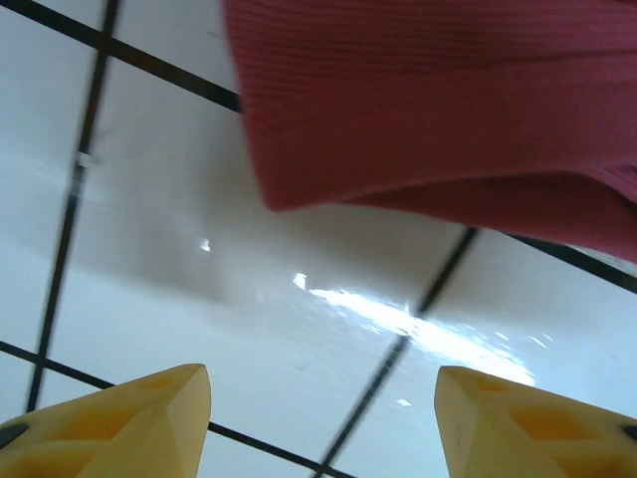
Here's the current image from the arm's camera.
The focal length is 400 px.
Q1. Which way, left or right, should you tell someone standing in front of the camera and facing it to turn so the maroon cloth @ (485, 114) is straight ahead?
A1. left

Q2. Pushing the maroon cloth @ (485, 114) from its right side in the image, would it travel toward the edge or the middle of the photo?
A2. the middle

